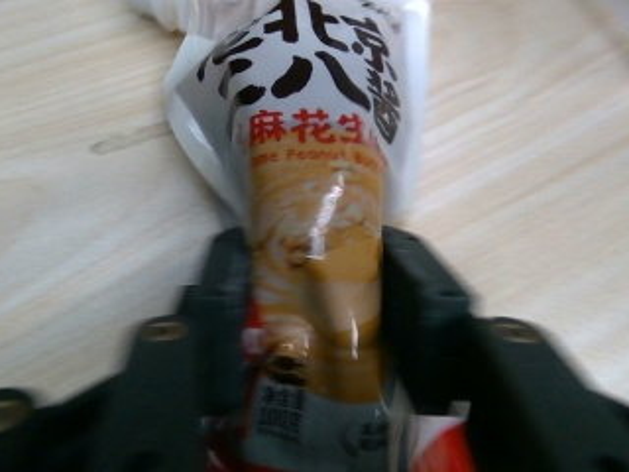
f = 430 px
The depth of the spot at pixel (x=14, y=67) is twelve centimetres.
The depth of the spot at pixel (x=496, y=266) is thirteen centimetres.
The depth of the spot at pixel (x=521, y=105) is fifteen centimetres.
